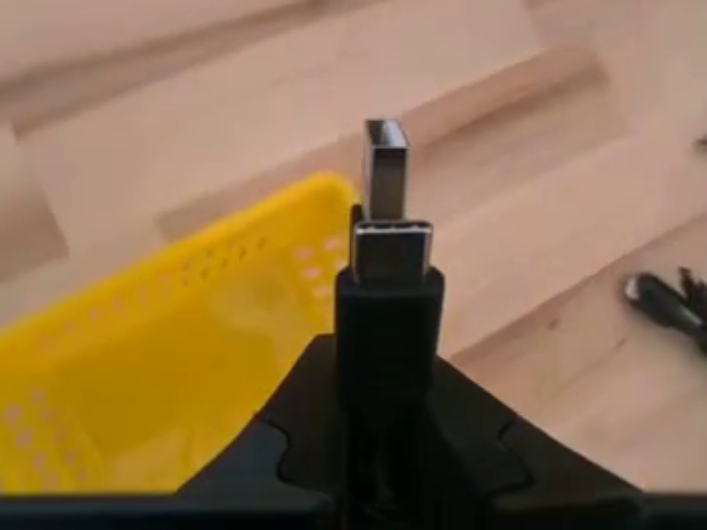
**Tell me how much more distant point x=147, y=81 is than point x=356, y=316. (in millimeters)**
134 mm

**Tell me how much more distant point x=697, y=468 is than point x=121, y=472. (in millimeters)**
87 mm

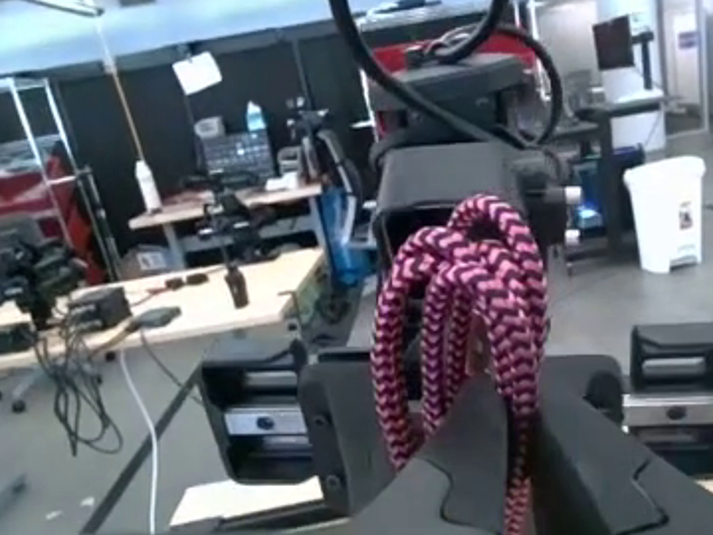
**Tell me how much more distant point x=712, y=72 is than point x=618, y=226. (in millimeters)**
1052 mm

